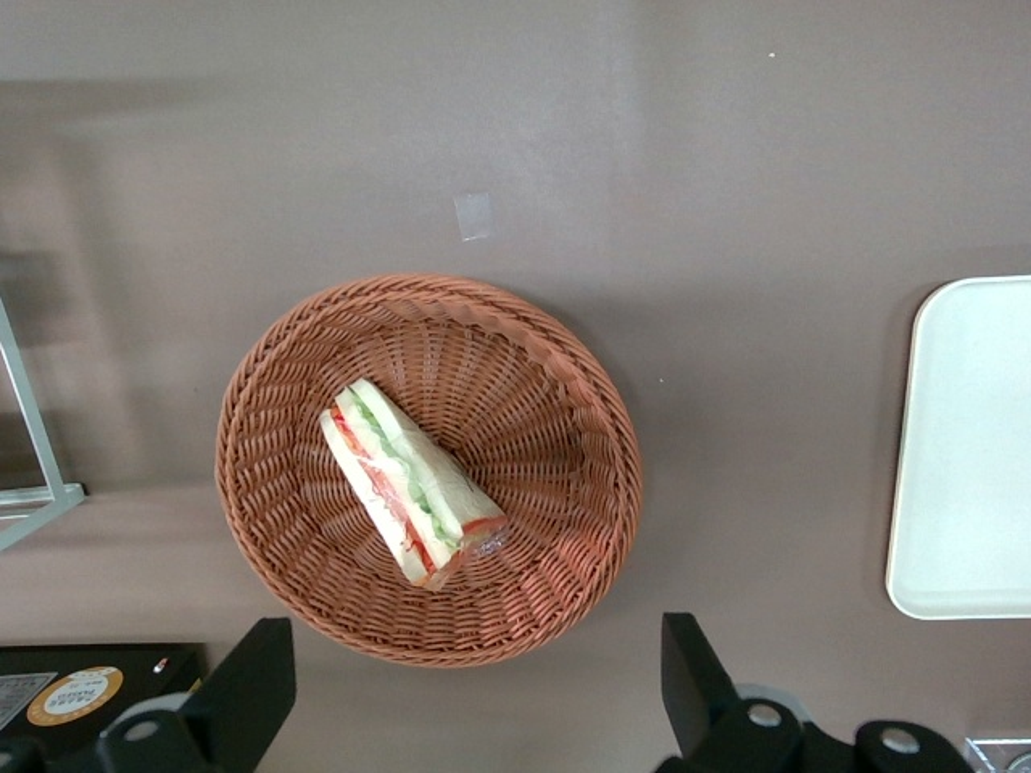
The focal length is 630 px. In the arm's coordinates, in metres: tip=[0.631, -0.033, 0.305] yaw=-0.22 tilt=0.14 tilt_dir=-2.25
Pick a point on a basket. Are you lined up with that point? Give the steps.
Basket: pixel (290, 387)
Where the gripper would land: (525, 351)
Error right in the picture ~ -0.169 m
Error up in the picture ~ -0.024 m
Picture right, in the arm's axes = (cos(yaw), sin(yaw)) = (cos(-0.22), sin(-0.22)) = (0.976, -0.218)
Picture up, in the arm's axes = (-sin(yaw), cos(yaw)) = (0.218, 0.976)
Move = error right * picture right + error up * picture up = -0.169 * (0.976, -0.218) + (-0.024) * (0.218, 0.976) = (-0.170, 0.013) m
New position = tip + move = (0.631, -0.033) + (-0.170, 0.013) = (0.461, -0.020) m
Length of the move = sqrt((-0.170)**2 + 0.013**2) = 0.170 m
Lined up (within 0.02 m)? 0.170 >= 0.02, so no
